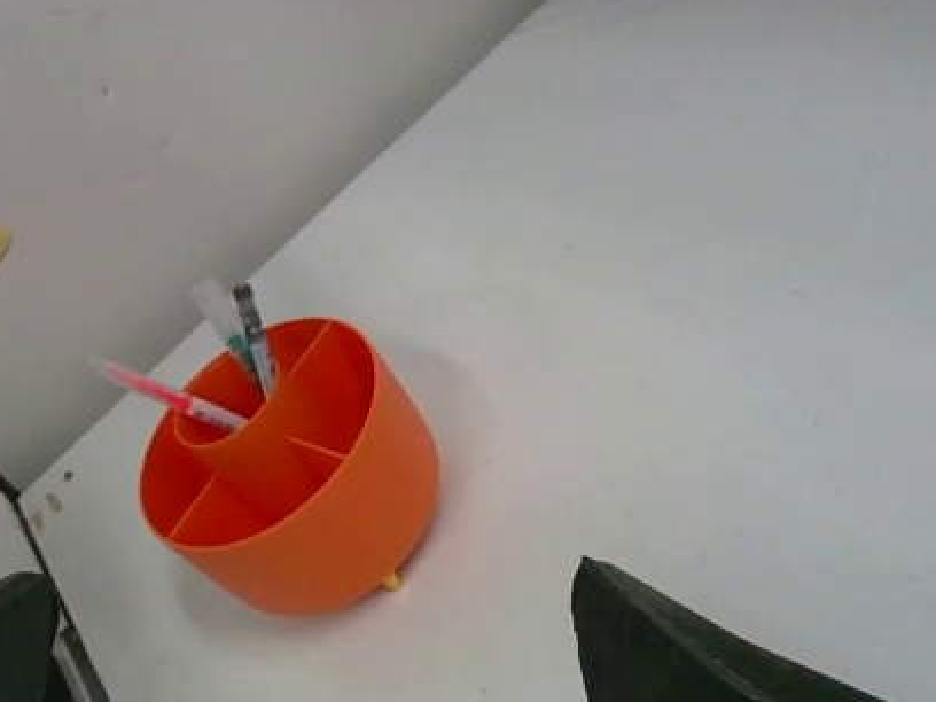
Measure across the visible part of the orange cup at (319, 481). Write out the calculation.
Actual size ≈ 14.3 cm
Opposite edges: (189, 383), (411, 550)
Apparent size = √((411 - 189)² + (550 - 383)²) = 278 px
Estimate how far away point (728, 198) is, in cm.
51.7
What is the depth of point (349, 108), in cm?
75.5
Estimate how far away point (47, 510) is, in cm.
69.7
